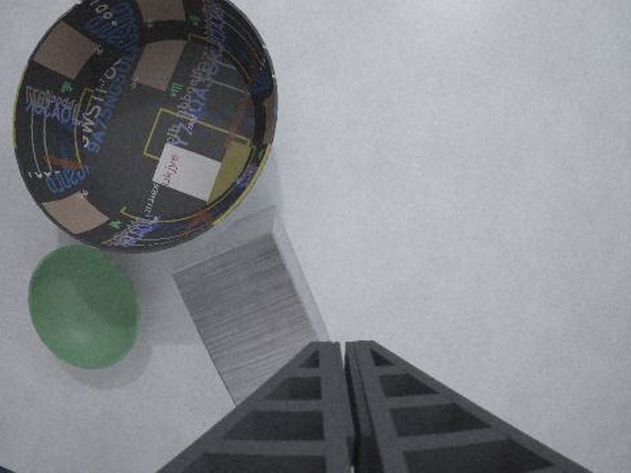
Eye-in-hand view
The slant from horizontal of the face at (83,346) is 48°.
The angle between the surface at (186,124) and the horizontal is 0°.
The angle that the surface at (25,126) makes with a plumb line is 2°.
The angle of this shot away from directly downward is 8°.
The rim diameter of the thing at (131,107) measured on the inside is 19.0 cm.
